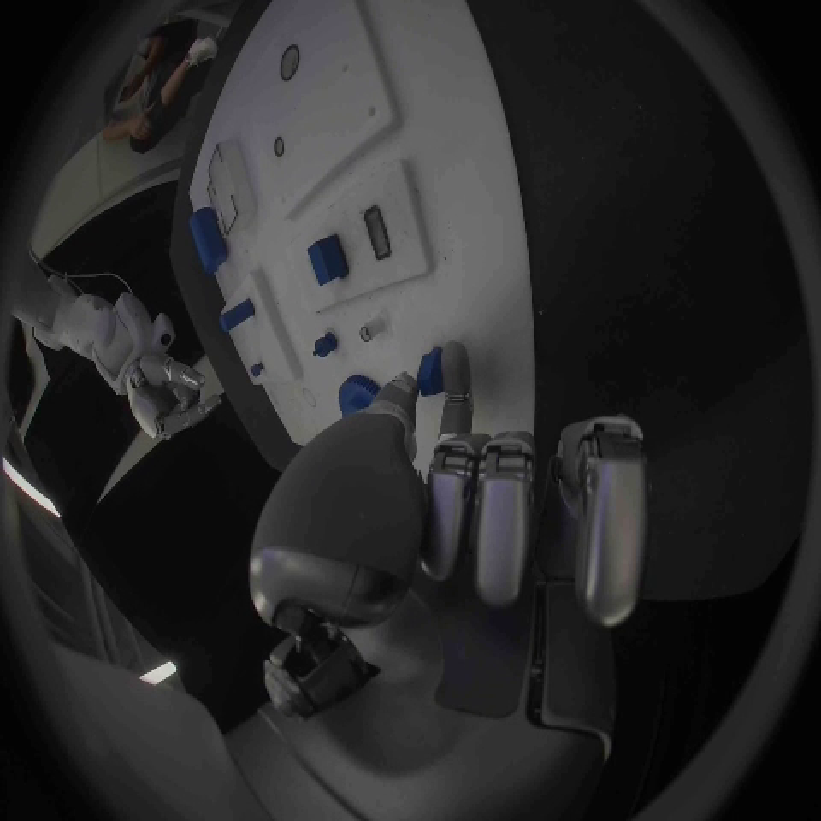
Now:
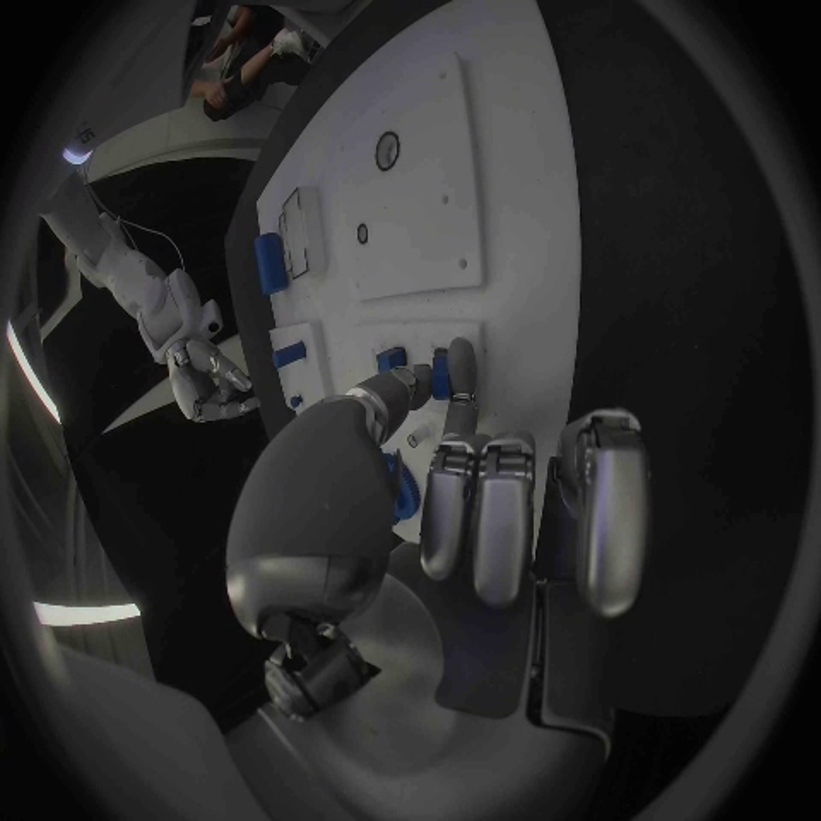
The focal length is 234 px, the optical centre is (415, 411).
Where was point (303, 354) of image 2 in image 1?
[252, 311]
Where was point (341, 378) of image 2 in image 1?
[291, 317]
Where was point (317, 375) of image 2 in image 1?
[268, 326]
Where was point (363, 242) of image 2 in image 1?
[281, 154]
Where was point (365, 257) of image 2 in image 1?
[285, 168]
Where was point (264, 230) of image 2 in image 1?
[196, 207]
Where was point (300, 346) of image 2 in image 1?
[247, 303]
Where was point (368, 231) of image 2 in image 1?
[284, 142]
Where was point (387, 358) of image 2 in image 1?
[317, 244]
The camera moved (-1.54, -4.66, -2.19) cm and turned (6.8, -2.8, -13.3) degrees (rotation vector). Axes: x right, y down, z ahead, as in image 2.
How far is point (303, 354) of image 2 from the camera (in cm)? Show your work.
Same point in image 1: (252, 311)
Lens distortion: too large to triangulate
Depth by eye: about 24.4 cm
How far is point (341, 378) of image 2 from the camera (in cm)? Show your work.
Same point in image 1: (291, 317)
Lens distortion: too large to triangulate
Depth by eye: about 23.8 cm
